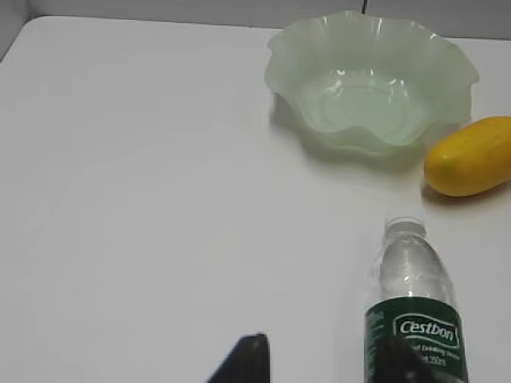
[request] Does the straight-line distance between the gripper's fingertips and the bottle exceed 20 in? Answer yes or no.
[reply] No
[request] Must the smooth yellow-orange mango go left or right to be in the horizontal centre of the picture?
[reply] Left
